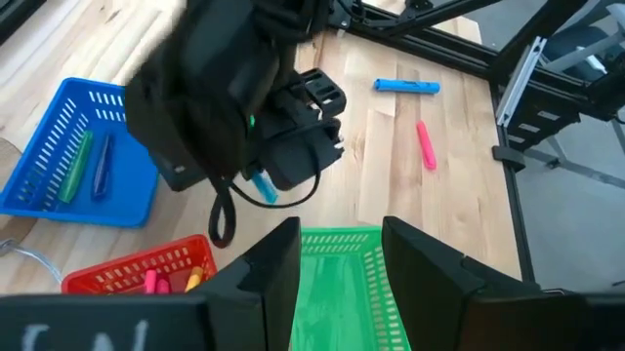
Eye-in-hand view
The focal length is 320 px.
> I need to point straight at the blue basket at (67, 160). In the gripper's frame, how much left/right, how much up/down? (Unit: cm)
Left by 27.6 centimeters, then down by 4.1 centimeters
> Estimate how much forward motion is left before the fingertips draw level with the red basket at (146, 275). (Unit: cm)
14.5 centimeters
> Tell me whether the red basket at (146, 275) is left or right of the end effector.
Left
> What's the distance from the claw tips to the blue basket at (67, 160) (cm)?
35.8 centimeters
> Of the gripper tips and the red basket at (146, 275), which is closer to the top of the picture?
The gripper tips
